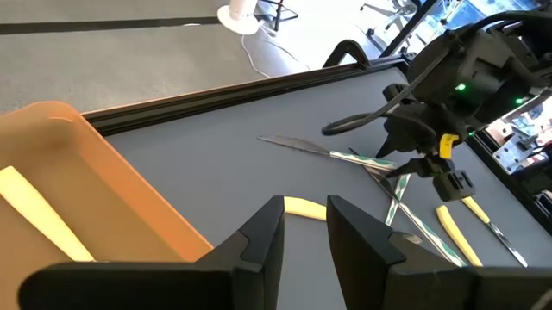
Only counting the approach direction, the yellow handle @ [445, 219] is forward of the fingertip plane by 27.5cm.
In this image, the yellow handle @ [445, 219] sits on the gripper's right.
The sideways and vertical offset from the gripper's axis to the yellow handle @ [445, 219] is 24.7cm right and 18.0cm down.
